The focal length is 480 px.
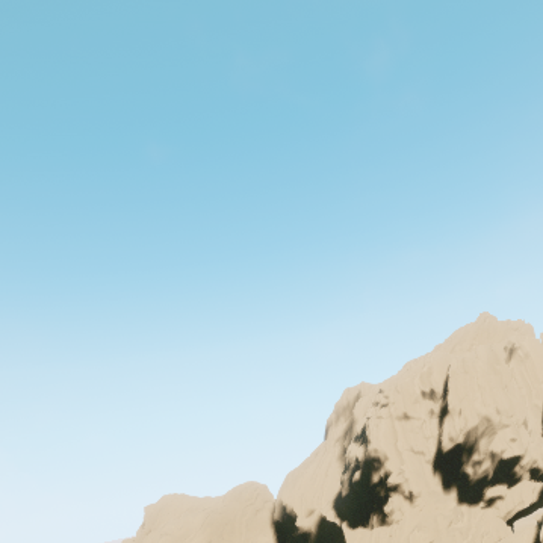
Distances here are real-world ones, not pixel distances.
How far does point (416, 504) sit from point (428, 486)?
2516 millimetres

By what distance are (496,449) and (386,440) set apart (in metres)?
13.6

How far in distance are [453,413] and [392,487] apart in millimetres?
11016

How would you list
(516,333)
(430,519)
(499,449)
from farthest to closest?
(516,333)
(499,449)
(430,519)

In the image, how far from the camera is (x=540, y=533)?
4440 cm

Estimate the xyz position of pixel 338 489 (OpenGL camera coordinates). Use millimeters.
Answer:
(9728, -32149, -65780)

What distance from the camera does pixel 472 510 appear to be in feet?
181

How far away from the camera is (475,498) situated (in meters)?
55.8

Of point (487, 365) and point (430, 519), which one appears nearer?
point (430, 519)

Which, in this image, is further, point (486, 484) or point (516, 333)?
point (516, 333)

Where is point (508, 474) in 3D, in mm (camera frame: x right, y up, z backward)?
(29343, -25337, -55088)

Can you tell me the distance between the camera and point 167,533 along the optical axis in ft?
239

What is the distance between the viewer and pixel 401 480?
51.4m

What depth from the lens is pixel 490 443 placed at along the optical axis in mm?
54048

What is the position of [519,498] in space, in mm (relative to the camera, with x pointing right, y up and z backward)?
(30013, -27705, -53431)

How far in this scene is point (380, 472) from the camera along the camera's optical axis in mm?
53179

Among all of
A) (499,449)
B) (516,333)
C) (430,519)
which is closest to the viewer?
(430,519)

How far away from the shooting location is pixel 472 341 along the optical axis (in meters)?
71.9

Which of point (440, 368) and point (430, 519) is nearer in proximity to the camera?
point (430, 519)

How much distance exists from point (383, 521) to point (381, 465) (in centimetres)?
665

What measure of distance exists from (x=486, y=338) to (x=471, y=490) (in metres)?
24.7

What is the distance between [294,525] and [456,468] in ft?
102

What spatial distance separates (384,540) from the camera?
49.9m
